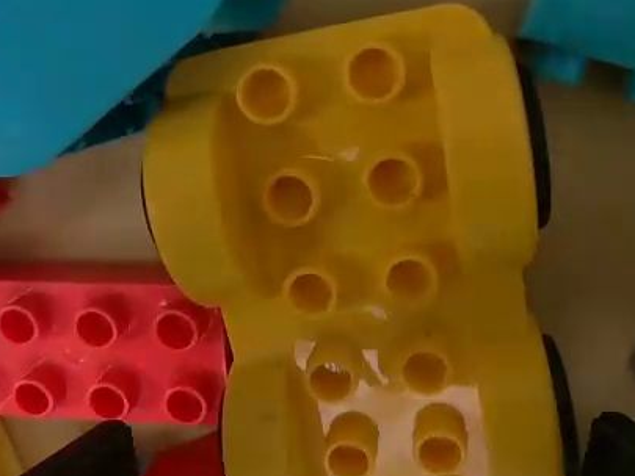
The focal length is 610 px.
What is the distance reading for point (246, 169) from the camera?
0.329 feet

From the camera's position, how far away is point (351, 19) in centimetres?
11.1

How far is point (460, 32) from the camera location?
9.0cm

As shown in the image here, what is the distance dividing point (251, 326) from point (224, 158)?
31 millimetres

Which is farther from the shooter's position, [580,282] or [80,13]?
[580,282]

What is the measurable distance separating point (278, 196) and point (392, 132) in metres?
0.021

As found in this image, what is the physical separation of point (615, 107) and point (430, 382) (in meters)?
0.060

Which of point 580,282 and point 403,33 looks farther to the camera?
point 580,282

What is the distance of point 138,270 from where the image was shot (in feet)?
0.429

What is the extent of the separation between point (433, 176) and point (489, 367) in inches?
1.35

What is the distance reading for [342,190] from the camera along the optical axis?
0.099 m

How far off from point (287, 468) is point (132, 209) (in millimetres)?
62

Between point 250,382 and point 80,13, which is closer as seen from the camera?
point 80,13

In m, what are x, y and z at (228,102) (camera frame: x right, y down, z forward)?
(-0.014, -0.022, 0.098)

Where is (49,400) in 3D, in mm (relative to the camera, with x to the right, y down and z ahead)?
(-55, 33, 130)

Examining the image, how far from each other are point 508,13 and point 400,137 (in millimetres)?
34

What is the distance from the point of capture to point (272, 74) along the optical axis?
95 millimetres

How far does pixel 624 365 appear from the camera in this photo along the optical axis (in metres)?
0.121

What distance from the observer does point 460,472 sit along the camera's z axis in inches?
4.35

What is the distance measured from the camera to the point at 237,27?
97 millimetres

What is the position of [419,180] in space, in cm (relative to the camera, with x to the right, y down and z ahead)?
(1.6, -0.9, 9.3)
